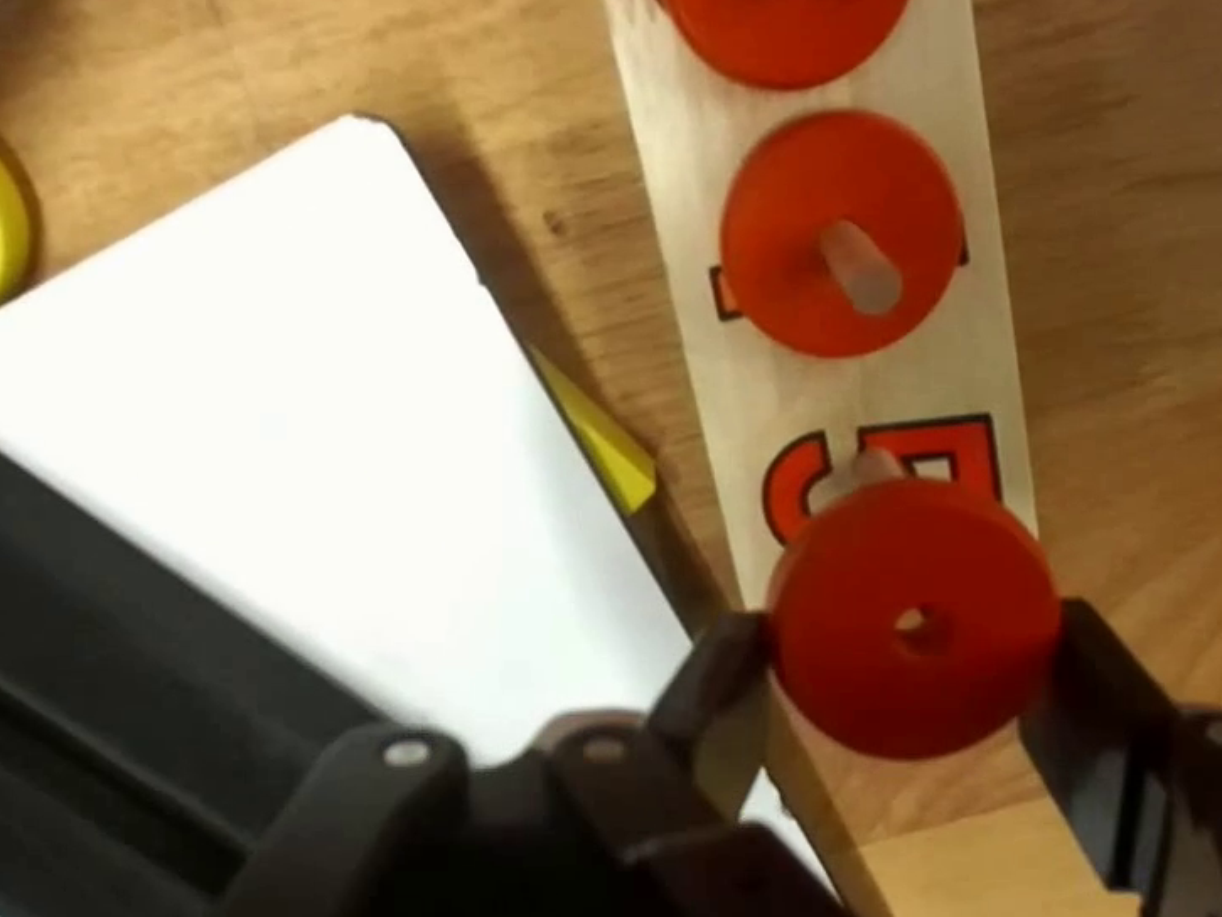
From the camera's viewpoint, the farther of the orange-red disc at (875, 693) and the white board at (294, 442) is the white board.
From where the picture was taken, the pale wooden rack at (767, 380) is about 20.5 centimetres away.
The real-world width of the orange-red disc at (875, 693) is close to 3.6 centimetres.
